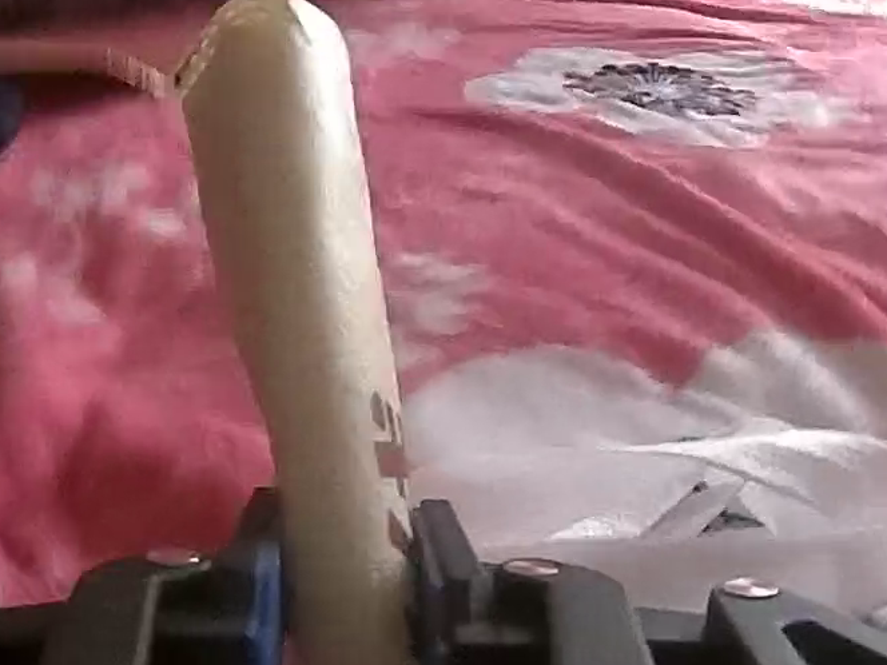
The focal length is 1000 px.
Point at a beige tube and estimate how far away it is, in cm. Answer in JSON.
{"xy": [267, 80], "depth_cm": 11.7}
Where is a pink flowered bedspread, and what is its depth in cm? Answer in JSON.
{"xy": [645, 202], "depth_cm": 40.2}
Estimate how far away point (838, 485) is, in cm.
23.5
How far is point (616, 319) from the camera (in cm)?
31.7
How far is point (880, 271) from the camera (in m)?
0.343
